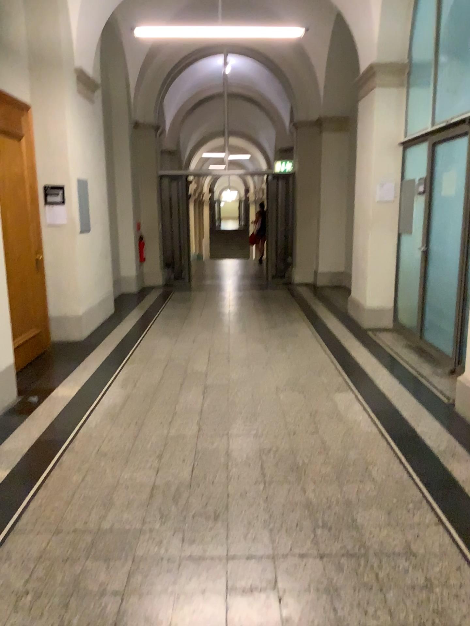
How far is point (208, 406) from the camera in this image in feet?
12.9

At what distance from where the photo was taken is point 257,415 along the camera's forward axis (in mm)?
3746

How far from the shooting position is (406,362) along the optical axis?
4988 mm

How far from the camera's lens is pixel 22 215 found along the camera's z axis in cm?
480

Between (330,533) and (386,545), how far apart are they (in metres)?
0.25

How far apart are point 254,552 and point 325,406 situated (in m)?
1.80

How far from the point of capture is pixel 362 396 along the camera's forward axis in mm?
4102

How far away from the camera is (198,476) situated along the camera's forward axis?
2.89m

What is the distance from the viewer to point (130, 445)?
3293mm

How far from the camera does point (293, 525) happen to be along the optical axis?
96.2 inches

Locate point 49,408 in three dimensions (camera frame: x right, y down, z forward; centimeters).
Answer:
(-138, 76, 388)

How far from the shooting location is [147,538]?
7.74 ft

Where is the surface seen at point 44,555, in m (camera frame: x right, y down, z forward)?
(-0.82, 1.08, 2.25)

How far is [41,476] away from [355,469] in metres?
1.77

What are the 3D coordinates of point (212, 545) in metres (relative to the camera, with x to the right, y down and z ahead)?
(-0.09, 1.06, 2.31)

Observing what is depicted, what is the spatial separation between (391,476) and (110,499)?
1.52 metres

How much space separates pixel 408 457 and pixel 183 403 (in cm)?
169
